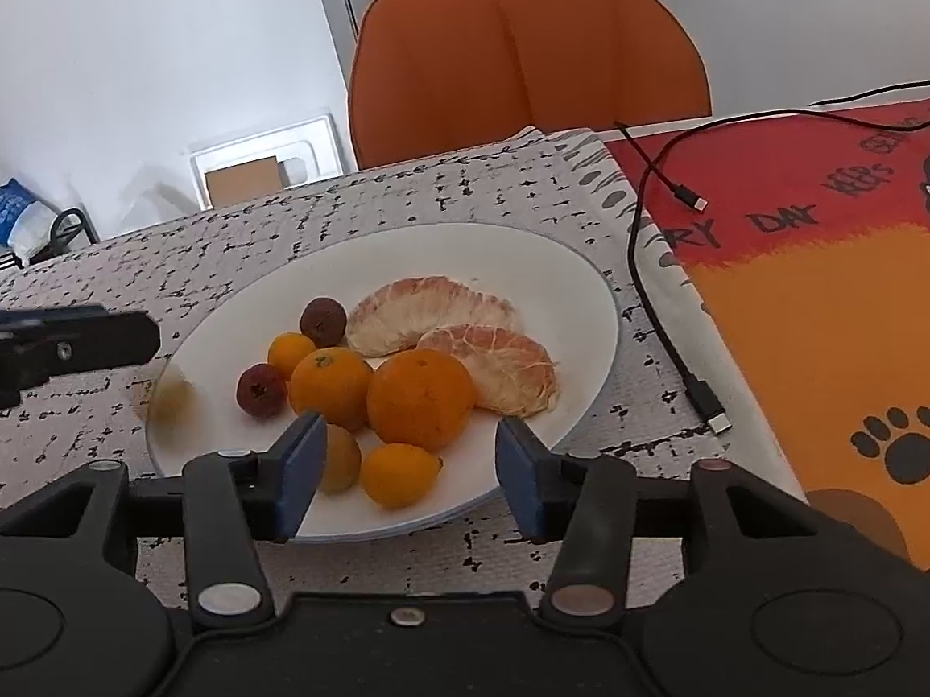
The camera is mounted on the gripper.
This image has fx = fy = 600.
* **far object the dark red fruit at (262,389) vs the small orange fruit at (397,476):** the dark red fruit
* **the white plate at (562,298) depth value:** 0.26 m
